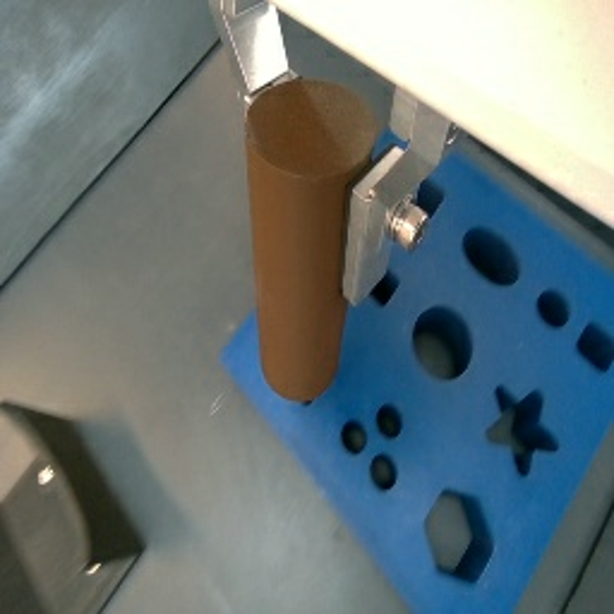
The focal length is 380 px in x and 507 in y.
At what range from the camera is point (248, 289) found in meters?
0.363

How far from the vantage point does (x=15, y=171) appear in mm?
386

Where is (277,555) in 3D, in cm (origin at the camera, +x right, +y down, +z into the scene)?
(-1.8, 14.9, 29.8)

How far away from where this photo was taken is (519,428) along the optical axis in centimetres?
28.2

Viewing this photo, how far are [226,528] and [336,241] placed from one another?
25.1cm

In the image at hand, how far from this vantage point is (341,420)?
270 millimetres

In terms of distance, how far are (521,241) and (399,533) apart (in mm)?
190

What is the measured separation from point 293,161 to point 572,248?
271 millimetres

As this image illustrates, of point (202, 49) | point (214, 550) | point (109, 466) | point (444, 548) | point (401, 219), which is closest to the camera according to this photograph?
point (401, 219)

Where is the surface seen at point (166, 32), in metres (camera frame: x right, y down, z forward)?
(-0.154, -0.237, 0.427)

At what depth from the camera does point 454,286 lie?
28.6 cm

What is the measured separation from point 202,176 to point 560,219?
354 millimetres

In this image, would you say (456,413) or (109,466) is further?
(109,466)

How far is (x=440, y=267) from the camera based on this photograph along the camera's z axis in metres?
0.292

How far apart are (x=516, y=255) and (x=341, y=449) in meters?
0.175

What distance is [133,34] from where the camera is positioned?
0.414 m

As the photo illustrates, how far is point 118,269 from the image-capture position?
38.7 cm

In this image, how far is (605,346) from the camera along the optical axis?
26.8 cm

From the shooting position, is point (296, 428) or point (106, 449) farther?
point (106, 449)

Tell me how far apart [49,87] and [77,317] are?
7.29 inches

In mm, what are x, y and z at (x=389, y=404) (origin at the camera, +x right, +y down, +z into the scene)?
(65, 53, 269)

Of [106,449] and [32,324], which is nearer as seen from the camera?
[106,449]

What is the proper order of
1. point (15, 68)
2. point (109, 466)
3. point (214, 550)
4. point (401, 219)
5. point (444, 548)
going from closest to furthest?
point (401, 219) < point (444, 548) < point (214, 550) < point (109, 466) < point (15, 68)
